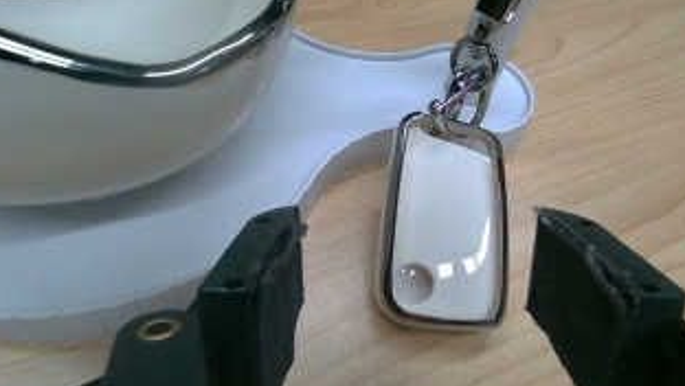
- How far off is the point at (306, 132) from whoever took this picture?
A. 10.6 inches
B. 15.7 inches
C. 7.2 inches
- C
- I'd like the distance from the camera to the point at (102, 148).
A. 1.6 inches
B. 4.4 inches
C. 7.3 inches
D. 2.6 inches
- B
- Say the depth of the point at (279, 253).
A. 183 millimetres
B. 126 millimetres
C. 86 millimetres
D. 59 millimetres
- C
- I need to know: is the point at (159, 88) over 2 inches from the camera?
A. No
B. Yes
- B
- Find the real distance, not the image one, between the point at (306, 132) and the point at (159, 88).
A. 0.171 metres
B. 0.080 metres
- B
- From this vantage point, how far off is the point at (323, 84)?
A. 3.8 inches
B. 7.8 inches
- B
